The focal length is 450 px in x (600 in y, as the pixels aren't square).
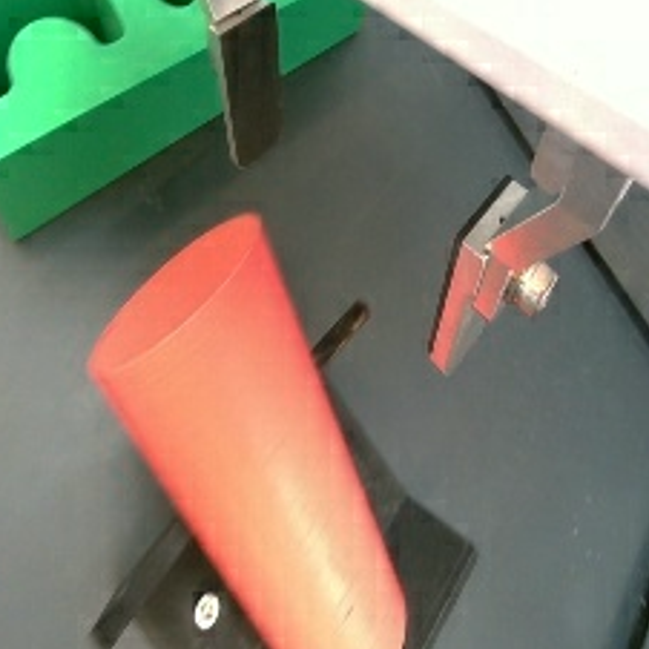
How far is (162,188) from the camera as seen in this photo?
0.235 meters

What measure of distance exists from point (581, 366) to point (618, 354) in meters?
0.038

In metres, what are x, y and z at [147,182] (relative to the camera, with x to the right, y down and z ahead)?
(-0.093, -0.056, 0.233)

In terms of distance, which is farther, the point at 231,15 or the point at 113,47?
the point at 113,47

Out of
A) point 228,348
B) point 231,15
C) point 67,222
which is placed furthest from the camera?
point 67,222

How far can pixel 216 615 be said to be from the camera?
192 millimetres

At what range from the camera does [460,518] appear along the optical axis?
25.1cm

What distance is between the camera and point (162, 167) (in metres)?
0.237

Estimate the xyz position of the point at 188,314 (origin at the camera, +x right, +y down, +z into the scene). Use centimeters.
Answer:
(-3.2, -0.2, 10.6)

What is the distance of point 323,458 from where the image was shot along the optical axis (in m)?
0.143

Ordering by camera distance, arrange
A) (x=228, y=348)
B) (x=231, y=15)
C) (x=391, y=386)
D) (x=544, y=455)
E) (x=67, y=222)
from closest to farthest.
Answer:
(x=228, y=348)
(x=231, y=15)
(x=67, y=222)
(x=391, y=386)
(x=544, y=455)

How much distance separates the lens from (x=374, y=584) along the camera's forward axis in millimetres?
172

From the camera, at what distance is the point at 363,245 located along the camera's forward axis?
0.267 metres

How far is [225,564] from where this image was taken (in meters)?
0.139

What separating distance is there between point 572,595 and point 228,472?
9.48 inches

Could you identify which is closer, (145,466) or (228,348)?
(228,348)

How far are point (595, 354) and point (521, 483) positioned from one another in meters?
0.099

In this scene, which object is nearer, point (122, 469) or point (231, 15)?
point (231, 15)

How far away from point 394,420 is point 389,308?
0.161 feet

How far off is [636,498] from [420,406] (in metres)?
0.163

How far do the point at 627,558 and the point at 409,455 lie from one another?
0.158 metres

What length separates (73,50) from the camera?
183 mm

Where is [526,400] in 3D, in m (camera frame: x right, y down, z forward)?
(0.128, 0.036, 0.283)
